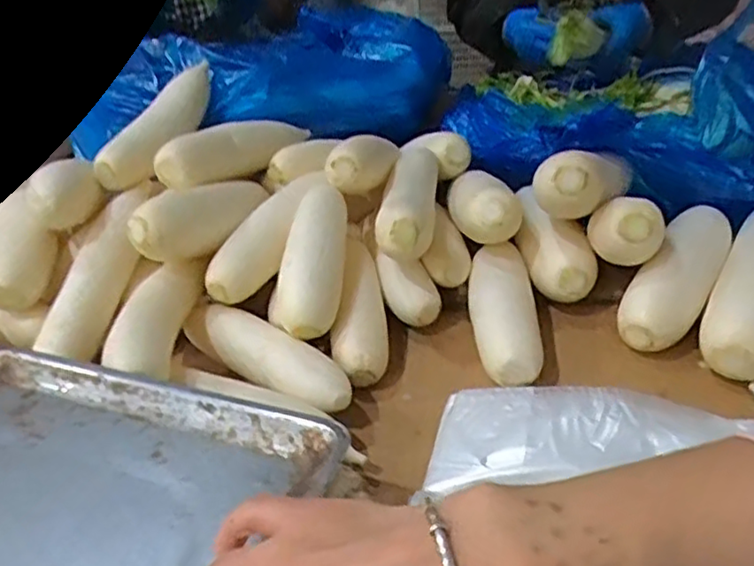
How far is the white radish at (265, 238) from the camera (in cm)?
69.4
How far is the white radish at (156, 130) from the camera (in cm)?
79.5
